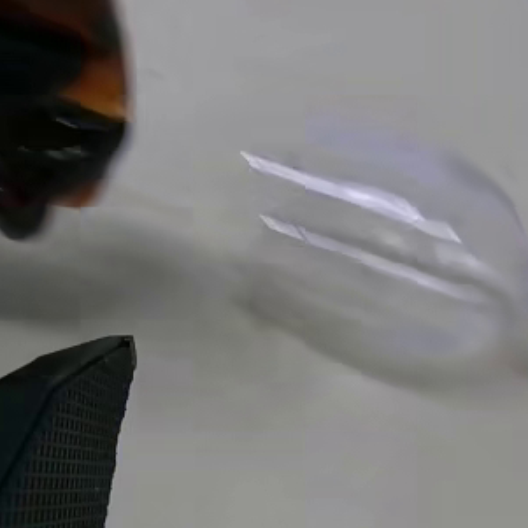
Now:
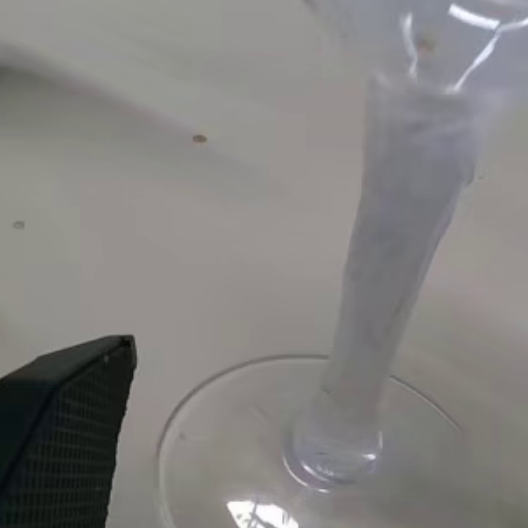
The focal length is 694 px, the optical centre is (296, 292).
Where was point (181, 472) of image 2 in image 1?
[181, 231]
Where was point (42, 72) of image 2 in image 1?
hidden
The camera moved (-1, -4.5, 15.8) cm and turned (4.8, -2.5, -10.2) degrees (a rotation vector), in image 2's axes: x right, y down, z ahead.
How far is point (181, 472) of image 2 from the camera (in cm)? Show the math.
Match in image 1: (181, 231)
Lens distortion: small
Without the rotation = (181, 231) rotated by (-4.8, 2.5, 10.2) degrees = (220, 273)
Parallax in y = 273 - 472 = -199 px
Pixels from centre = 273 - 292 = -19 px
Depth = (focal length * move down - pixels from centre * move ahead) / parallax = (694 * (-4.5) - (-19) * 15.8) / (-199) = (-3123 - (-300.2)) / (-199) = -2822.8 / (-199) = 14.2 cm
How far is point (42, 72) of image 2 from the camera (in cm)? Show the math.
Match in image 1: hidden, so can't triangulate
Depth ≈ 28.3 cm
